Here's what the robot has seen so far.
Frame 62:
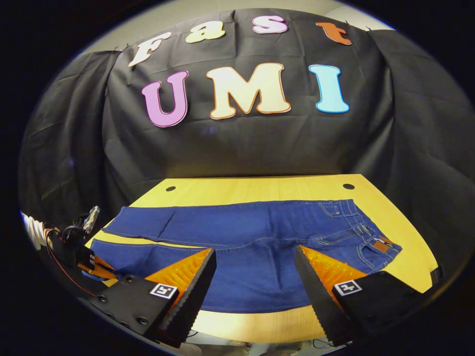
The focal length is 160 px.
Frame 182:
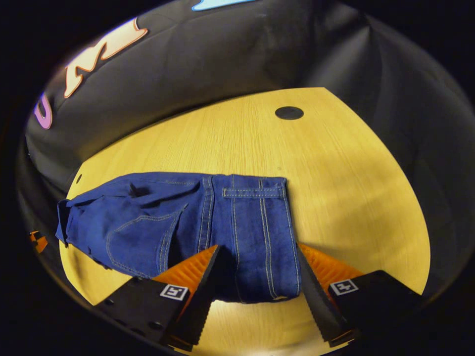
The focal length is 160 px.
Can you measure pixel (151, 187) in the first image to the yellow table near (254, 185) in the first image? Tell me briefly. My estimate is 57.1cm.
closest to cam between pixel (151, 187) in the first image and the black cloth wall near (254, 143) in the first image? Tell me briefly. The black cloth wall near (254, 143) in the first image is closer to the camera.
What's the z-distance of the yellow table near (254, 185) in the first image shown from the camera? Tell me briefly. 62.0cm or so.
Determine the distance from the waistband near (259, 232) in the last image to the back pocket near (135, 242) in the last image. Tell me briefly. approx 15.5cm
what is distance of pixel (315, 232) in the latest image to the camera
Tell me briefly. The camera is 13.5cm from pixel (315, 232) in the latest image.
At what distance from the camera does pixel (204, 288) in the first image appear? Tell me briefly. The depth is 9.4cm.
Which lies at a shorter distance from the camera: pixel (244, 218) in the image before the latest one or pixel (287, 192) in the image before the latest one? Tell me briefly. Pixel (244, 218) in the image before the latest one is nearer.
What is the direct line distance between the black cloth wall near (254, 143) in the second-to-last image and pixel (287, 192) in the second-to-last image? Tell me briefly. Around 25.5cm, point to point.
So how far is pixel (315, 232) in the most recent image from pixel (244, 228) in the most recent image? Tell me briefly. roughly 7.1cm
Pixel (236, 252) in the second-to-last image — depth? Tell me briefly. It's roughly 32.3cm from the lens.
